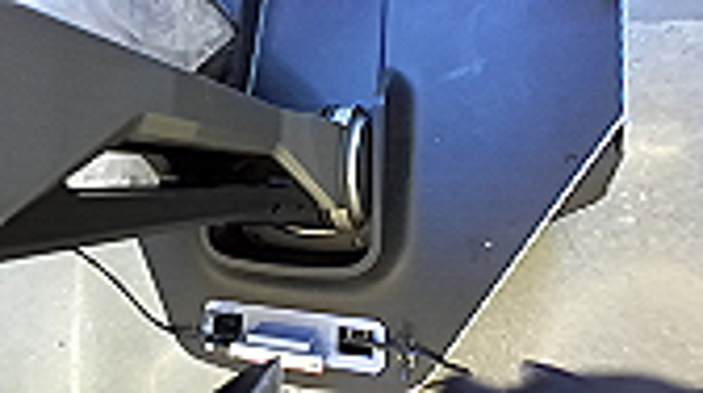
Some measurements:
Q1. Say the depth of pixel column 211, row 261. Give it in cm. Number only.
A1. 47.8

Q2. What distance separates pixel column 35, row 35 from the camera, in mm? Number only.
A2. 115

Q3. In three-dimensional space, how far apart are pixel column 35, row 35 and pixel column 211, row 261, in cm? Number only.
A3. 39.4

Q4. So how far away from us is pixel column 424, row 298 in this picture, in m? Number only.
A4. 0.387

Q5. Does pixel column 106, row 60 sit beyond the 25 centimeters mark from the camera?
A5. no

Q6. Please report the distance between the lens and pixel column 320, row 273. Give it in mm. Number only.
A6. 391

